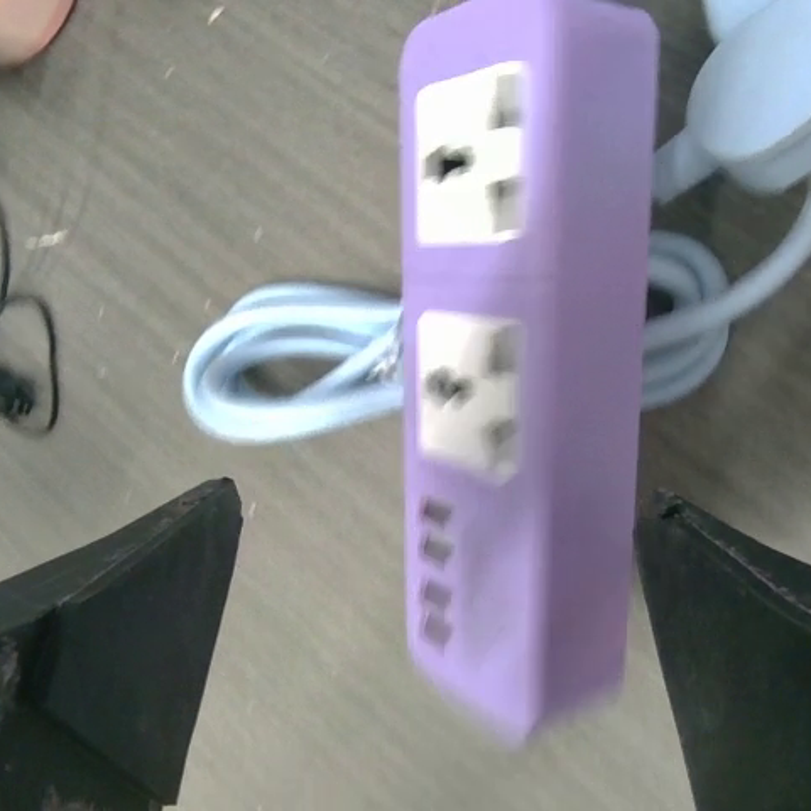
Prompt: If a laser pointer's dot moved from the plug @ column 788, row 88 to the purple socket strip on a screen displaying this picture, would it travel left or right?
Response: Left.

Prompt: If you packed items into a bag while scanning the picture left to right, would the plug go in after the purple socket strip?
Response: Yes.

